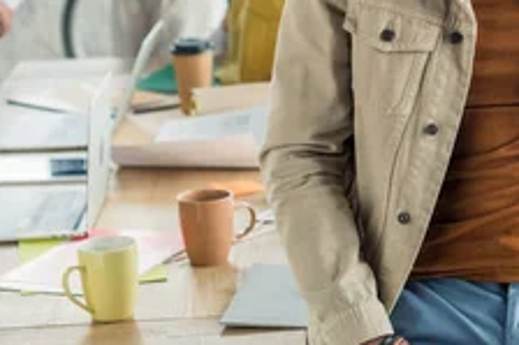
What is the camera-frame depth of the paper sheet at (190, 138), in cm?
303.7
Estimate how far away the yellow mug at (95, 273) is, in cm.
231.2
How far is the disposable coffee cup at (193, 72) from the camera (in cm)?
342.2
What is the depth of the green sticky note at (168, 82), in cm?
357.6
